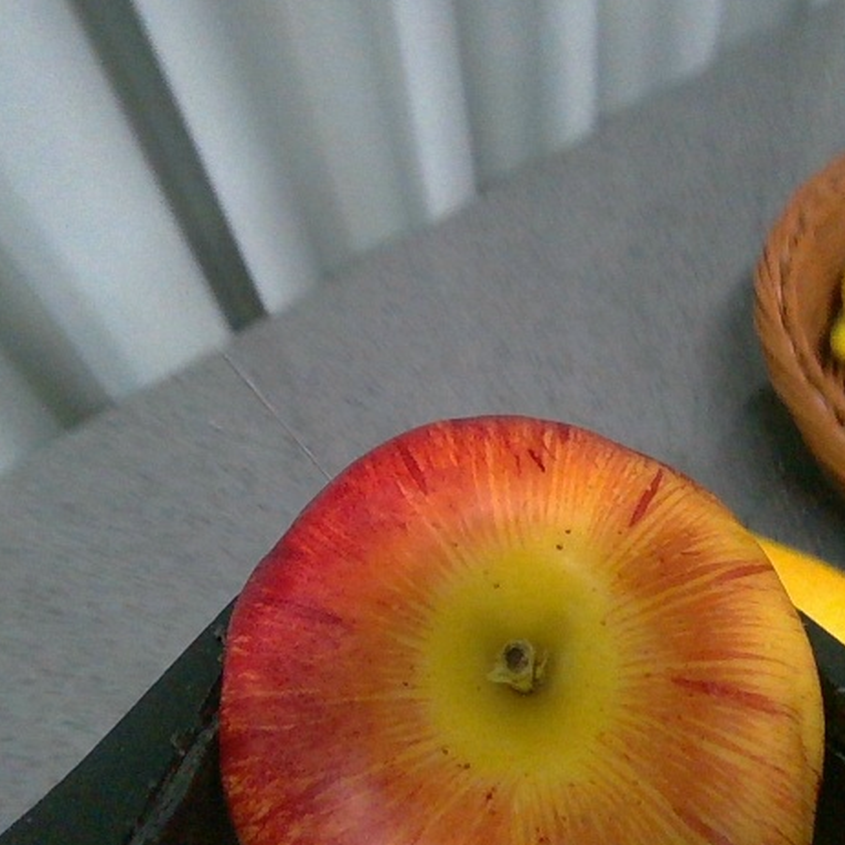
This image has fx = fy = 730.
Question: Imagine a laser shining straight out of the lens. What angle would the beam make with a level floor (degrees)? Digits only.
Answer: 47

